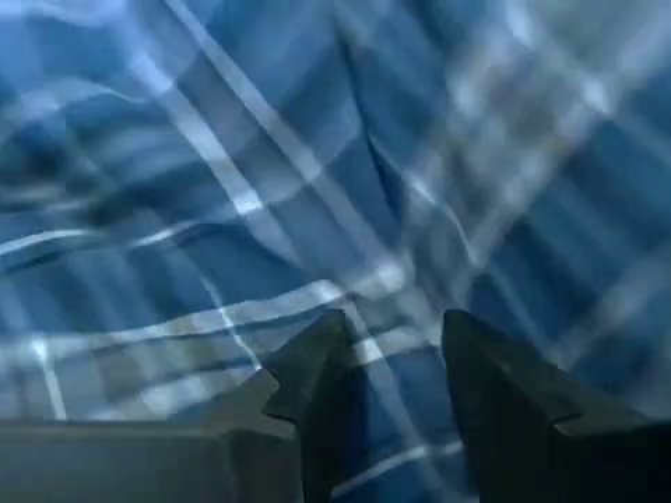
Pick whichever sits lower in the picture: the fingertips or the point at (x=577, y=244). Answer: The fingertips.
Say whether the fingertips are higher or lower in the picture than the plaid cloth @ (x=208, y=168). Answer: Lower.
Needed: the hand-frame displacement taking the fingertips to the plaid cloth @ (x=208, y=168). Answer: Left: 2.0 inches, then up: 1.4 inches, then forward: 1.0 inches.
